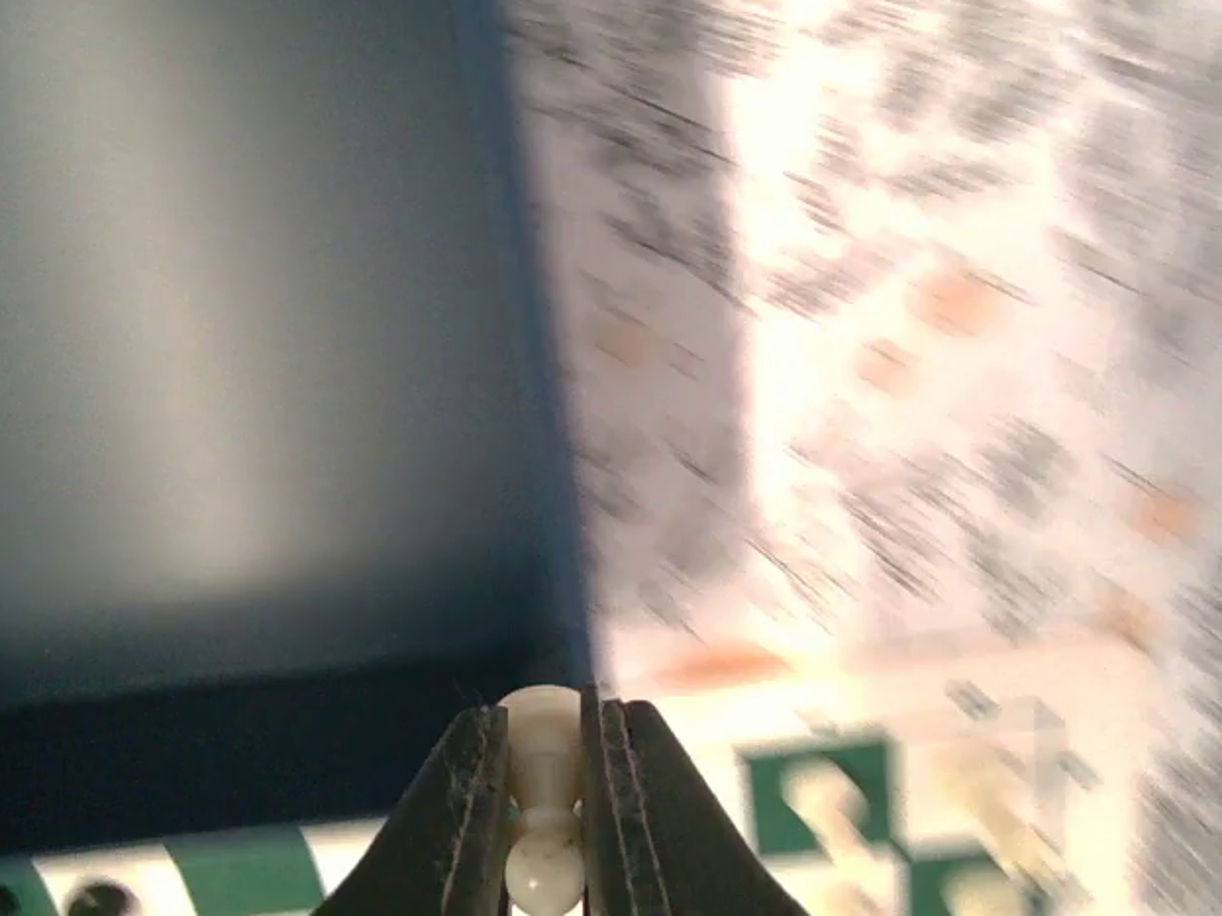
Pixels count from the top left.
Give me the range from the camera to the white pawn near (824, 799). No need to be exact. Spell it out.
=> Twenty-one centimetres.
